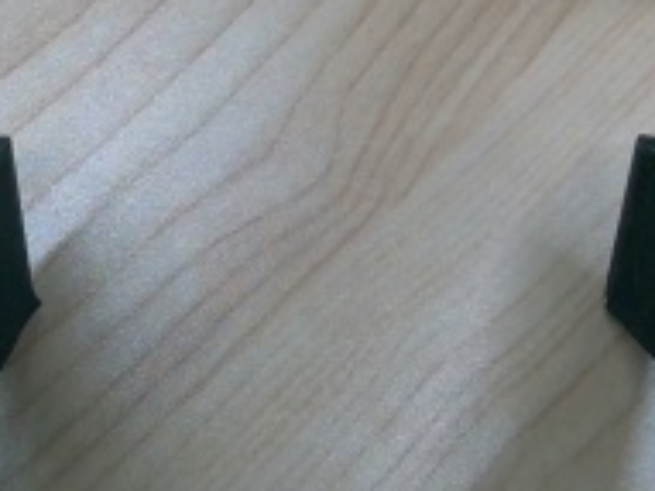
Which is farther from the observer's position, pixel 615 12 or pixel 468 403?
pixel 615 12

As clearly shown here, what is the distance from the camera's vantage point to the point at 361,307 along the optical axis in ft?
0.339

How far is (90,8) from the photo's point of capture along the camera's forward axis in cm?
11.7

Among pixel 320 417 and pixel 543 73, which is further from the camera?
pixel 543 73

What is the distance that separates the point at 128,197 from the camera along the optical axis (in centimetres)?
10.6

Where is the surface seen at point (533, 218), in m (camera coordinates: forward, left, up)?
(0.110, -0.030, 0.004)

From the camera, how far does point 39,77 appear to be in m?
0.112

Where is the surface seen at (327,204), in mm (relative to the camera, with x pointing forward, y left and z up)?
(108, 0, 6)

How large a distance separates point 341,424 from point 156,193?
4.2 centimetres

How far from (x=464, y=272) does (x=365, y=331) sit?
1.7cm

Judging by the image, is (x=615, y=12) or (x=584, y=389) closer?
(x=584, y=389)

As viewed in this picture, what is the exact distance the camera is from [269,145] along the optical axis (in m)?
0.111

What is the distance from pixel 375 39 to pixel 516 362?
0.054 metres

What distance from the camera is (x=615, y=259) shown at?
0.339 ft

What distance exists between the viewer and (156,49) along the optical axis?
4.54 inches

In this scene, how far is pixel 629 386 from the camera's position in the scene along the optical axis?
103 mm

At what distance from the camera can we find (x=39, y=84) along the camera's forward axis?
112 millimetres

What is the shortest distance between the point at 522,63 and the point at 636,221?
0.040 metres

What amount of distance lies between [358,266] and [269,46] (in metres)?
0.039

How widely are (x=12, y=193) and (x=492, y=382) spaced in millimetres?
66

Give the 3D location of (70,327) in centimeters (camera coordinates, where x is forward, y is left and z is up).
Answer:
(9.9, 3.5, -1.1)
